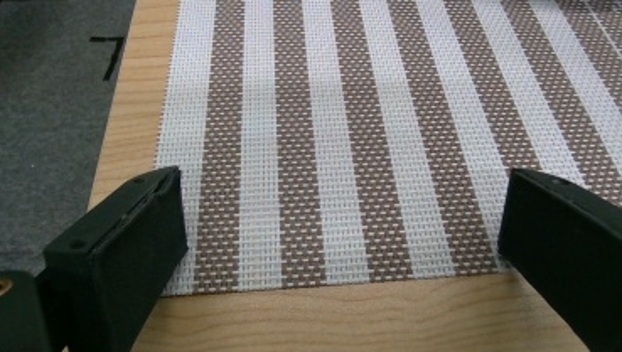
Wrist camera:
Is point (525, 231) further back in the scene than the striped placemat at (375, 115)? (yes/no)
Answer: no
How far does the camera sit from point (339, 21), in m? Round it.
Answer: 0.14 metres
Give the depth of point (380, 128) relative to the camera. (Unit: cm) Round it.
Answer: 12 centimetres
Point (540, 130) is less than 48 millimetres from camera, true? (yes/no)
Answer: no
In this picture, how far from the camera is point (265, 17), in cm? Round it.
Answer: 14 centimetres
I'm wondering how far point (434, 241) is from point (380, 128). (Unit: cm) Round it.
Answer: 4 centimetres
